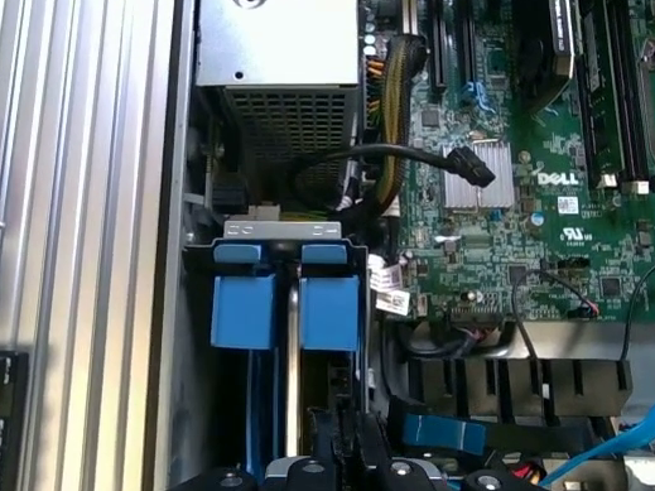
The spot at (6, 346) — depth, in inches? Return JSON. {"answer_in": 13.2}
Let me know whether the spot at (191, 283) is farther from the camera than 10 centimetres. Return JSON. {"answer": true}
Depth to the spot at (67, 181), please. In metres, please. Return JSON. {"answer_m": 0.359}
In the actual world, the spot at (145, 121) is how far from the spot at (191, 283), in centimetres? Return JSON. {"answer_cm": 23.2}
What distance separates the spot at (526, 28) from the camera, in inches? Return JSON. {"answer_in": 12.5}
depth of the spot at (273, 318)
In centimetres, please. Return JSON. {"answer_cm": 18.6}
